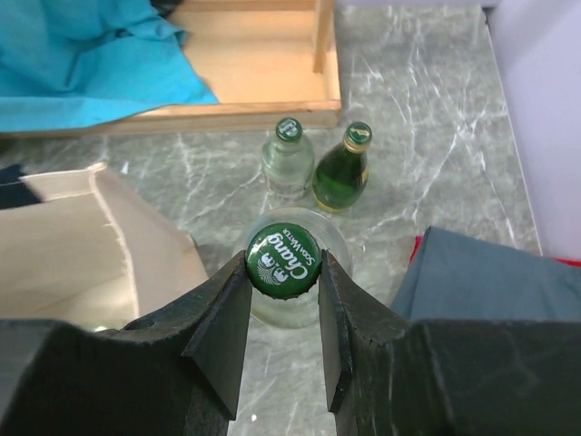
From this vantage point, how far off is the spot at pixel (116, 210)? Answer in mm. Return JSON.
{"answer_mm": 270}
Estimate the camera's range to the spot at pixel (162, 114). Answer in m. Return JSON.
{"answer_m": 0.492}
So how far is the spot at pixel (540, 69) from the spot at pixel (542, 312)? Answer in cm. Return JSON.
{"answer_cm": 36.5}
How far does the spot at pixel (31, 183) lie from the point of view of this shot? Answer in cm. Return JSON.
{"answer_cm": 25.5}
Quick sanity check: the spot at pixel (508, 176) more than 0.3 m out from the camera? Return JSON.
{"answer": true}
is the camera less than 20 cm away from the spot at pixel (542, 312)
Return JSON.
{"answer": false}
